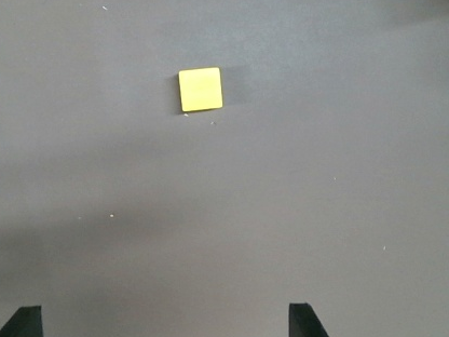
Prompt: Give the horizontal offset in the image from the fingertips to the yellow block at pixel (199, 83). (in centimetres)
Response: right: 2.1 centimetres

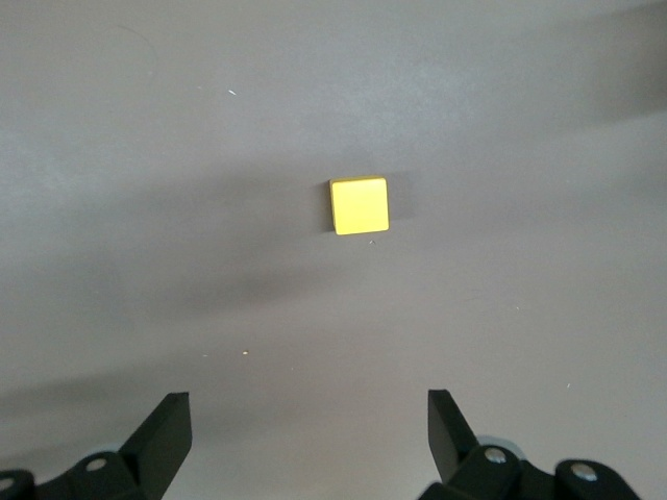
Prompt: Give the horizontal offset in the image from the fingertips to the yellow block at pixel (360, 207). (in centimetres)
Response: right: 3.5 centimetres

